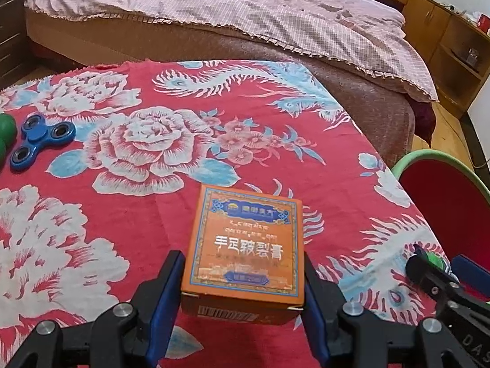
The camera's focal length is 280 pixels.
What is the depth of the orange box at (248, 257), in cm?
10.5
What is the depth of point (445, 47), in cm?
170.1
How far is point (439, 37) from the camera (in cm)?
175.4
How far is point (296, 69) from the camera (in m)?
0.362
